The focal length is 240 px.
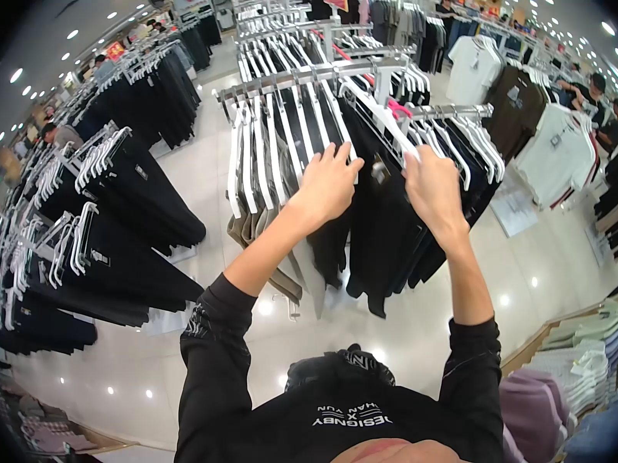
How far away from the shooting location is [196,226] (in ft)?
6.087

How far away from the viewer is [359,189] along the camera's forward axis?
547 millimetres

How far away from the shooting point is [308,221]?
0.988 ft

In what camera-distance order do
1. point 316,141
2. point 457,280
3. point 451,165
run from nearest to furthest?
point 451,165, point 457,280, point 316,141

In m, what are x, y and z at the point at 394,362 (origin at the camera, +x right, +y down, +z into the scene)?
(0.599, 0.937, 1.420)

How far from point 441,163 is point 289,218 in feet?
0.684

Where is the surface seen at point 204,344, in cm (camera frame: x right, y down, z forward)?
(-14.8, 15.4, 27.9)

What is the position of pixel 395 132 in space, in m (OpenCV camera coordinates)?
(0.137, -0.160, 0.337)

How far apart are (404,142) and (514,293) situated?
183.8 cm

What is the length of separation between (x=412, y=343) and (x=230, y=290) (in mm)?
1520

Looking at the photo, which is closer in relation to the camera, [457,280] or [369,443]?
[369,443]

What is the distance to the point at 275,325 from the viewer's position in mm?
1606

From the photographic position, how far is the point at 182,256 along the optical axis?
76.58 inches

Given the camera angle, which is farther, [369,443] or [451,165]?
[451,165]

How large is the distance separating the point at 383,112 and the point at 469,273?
0.286 m

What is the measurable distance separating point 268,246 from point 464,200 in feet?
2.385

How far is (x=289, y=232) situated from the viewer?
0.303m

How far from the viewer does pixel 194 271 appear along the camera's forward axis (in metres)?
1.890

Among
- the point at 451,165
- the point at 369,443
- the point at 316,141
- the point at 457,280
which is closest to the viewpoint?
the point at 369,443

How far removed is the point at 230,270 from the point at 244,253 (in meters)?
0.033

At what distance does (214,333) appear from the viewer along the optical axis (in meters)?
0.296

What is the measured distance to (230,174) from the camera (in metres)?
0.414
